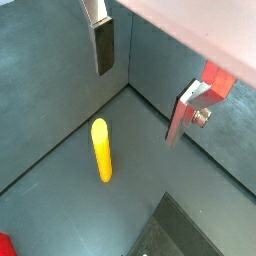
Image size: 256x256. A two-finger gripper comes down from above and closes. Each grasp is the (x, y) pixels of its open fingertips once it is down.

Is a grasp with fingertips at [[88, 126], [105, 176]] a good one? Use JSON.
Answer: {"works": true}

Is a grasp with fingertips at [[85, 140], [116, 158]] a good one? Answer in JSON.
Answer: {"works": true}

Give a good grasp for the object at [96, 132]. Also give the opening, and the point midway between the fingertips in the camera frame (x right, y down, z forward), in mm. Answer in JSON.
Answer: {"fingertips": [[87, 149], [115, 141]], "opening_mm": 45, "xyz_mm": [-37, 20, 247]}

